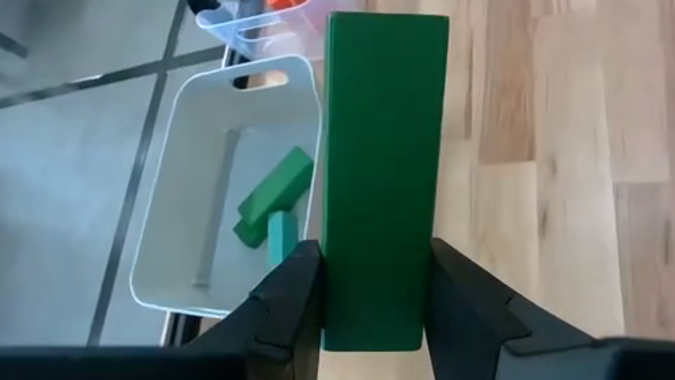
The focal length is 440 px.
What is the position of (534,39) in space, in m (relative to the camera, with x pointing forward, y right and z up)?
(0.333, 0.150, 0.115)

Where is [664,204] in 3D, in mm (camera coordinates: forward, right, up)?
(261, 196, -8)

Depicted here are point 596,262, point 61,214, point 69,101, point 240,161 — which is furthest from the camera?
point 69,101

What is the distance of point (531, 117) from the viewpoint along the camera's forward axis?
1.032 feet

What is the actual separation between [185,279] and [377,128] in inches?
13.10

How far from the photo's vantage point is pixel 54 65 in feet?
9.069

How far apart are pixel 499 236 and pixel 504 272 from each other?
2.5 cm

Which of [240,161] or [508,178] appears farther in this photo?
[240,161]

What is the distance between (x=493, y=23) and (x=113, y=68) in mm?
2546

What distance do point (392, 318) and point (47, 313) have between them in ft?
7.706

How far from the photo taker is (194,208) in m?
0.389

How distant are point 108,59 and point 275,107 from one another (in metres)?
2.528

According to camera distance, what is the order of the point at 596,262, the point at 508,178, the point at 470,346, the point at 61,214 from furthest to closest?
1. the point at 61,214
2. the point at 508,178
3. the point at 596,262
4. the point at 470,346

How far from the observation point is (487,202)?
0.310 m

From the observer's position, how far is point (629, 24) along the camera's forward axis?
0.304 metres

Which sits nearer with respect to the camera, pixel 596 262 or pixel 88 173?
pixel 596 262

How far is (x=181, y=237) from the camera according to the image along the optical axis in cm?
37.4

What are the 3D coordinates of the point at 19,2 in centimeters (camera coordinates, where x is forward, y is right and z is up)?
(334.4, -249.6, 147.5)

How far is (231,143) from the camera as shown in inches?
16.86

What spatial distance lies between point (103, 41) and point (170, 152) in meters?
2.695

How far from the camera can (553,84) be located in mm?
315

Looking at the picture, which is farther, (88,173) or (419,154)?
(88,173)

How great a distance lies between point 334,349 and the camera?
9.8 centimetres
